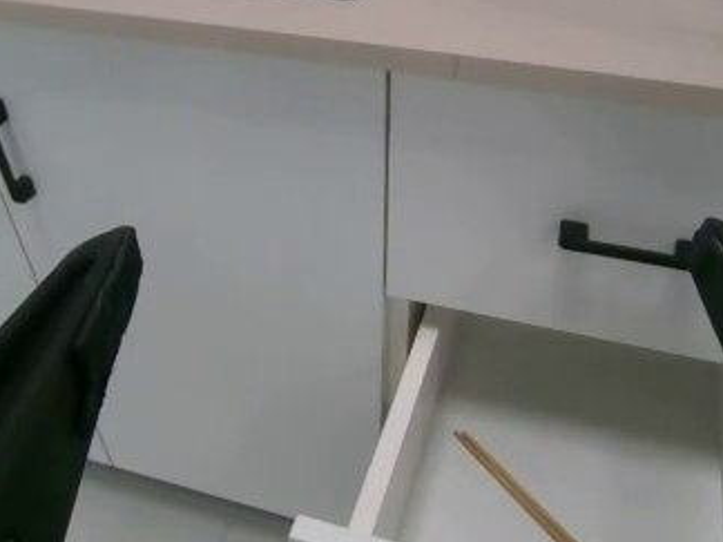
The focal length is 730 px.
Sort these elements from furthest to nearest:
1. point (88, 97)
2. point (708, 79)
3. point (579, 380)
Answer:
point (579, 380), point (88, 97), point (708, 79)

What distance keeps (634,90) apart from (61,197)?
49.6 centimetres

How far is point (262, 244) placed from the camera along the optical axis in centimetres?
63.7

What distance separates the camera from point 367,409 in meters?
0.736

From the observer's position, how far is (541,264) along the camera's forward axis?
571 millimetres

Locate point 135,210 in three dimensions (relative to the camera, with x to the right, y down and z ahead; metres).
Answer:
(-0.201, -0.053, 0.655)

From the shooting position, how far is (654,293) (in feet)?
1.832

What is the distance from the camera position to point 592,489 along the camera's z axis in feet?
2.254

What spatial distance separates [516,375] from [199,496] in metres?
0.497

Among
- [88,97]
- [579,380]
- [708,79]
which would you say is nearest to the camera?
[708,79]

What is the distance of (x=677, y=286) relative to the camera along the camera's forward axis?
0.549 m

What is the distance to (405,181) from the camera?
0.558 meters

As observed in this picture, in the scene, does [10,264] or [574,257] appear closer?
[574,257]

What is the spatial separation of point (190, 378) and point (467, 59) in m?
0.474

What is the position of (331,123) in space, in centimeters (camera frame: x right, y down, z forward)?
(-2.2, -10.8, 54.4)

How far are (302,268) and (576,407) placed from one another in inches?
12.84

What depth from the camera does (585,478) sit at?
2.278 feet

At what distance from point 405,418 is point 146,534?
1.819 feet

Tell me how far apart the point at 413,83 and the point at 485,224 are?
4.88 inches

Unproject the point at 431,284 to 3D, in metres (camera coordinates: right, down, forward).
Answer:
(0.059, 0.012, 0.614)

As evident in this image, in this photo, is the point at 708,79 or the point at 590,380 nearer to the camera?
the point at 708,79

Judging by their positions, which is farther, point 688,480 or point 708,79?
point 688,480

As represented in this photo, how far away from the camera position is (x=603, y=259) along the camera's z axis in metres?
0.553
